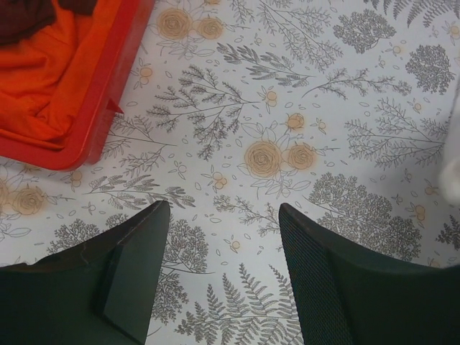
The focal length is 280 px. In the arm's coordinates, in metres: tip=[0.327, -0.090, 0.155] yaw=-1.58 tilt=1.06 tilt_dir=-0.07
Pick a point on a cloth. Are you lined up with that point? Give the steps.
Cloth: at (47, 70)
Going straight down, the gripper lands at: (209, 217)
Offset right in the image ≈ -0.150 m
Offset up in the image ≈ 0.129 m
Image right, in the arm's axes = (cos(yaw), sin(yaw)) = (cos(-1.58), sin(-1.58)) = (-0.009, -1.000)
Image up, in the arm's axes = (-sin(yaw), cos(yaw)) = (1.000, -0.009)
Move = offset right × image right + offset up × image up = -0.150 × (-0.009, -1.000) + 0.129 × (1.000, -0.009) = (0.130, 0.149) m
Goal = tip + move = (0.327, -0.090) + (0.130, 0.149) = (0.457, 0.059) m
Length of the move = √(0.130² + 0.149²) = 0.198 m
Lined up (within 0.02 m)? 0.198 ≥ 0.02, so no
